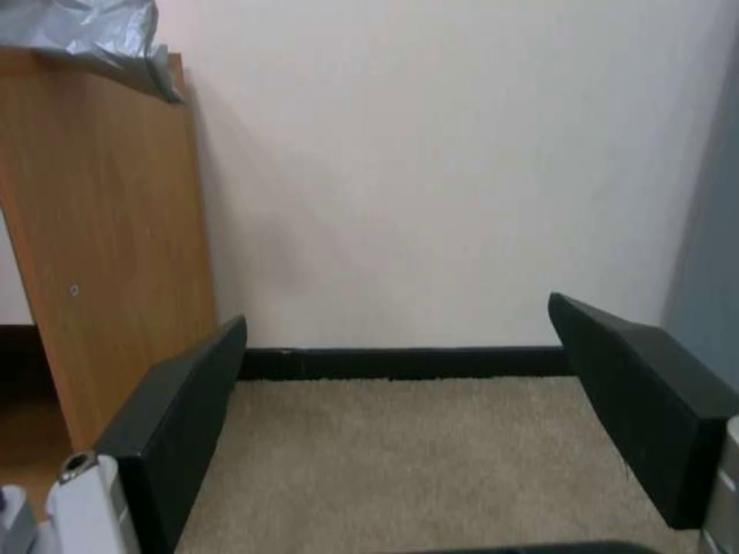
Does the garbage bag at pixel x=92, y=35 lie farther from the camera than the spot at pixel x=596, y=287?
no
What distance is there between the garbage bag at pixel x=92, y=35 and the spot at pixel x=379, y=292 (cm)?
48.3 centimeters
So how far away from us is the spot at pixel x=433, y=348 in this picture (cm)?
72.2 centimeters
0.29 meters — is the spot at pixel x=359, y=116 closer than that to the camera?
no
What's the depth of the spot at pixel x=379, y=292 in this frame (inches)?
26.9 inches
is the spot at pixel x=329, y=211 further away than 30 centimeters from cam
yes
